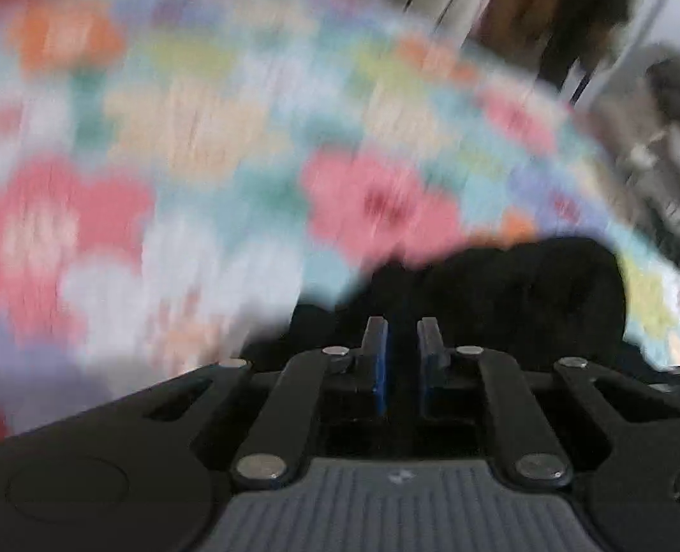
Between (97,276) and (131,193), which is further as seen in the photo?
(131,193)

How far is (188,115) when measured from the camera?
0.425 metres

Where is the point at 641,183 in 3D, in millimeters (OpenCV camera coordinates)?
(481, -139, 640)

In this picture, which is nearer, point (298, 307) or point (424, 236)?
point (298, 307)

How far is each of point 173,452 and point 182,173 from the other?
33.5cm

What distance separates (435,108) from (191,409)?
2.033 feet

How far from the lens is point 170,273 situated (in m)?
0.302

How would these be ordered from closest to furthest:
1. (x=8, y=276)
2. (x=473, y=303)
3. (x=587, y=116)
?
(x=8, y=276)
(x=473, y=303)
(x=587, y=116)

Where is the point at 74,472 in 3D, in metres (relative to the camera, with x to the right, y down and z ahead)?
(-0.041, 0.030, 0.059)

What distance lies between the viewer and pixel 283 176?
406 millimetres

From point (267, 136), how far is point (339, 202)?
104 millimetres

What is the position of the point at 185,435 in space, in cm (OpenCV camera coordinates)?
(-2.5, 2.6, 7.1)

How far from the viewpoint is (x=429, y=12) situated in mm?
1097

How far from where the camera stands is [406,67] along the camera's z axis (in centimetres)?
70.7

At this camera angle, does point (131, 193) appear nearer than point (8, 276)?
No

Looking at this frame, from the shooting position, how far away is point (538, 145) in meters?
0.645

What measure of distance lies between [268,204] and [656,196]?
57.0 centimetres

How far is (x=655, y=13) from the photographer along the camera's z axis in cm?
118.8

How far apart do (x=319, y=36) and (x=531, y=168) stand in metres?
0.385

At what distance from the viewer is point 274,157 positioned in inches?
16.73

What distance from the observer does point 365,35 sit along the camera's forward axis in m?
0.750

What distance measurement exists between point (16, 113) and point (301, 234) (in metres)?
0.296

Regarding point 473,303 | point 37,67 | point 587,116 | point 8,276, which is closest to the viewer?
point 8,276
